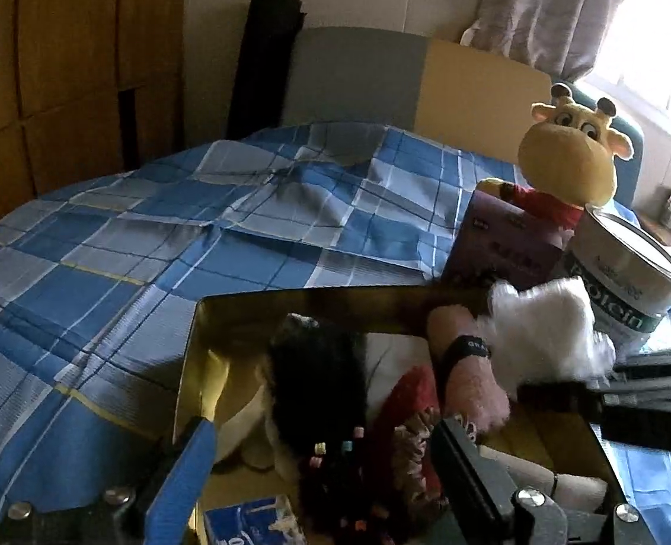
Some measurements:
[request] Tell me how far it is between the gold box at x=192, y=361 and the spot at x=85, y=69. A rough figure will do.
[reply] 981 mm
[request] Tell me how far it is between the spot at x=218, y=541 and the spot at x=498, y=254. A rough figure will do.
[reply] 331 mm
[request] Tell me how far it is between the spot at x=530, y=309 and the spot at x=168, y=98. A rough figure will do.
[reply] 1385 mm
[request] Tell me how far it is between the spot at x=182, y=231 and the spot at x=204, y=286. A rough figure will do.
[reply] 128 mm
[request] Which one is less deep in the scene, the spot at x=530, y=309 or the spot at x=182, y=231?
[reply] The spot at x=530, y=309
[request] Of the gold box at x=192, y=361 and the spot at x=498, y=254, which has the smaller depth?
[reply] The gold box at x=192, y=361
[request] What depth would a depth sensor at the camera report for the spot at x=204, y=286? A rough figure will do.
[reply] 375 mm
